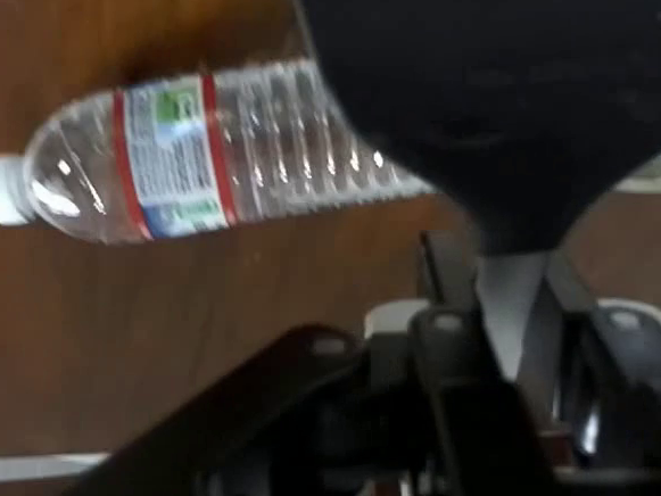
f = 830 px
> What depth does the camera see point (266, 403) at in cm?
10.8 cm
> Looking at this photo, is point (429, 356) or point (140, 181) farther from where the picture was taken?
point (140, 181)
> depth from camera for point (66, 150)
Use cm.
31.9 cm
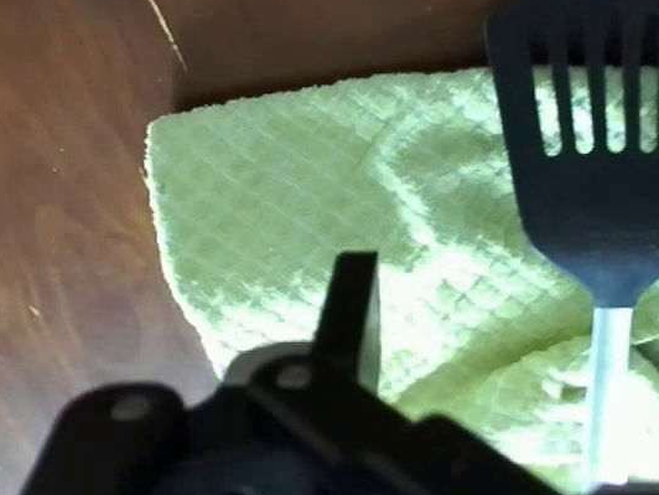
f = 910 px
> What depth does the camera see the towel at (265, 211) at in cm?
32.9 cm
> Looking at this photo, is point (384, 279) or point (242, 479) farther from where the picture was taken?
point (384, 279)
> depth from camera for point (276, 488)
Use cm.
11.9 cm
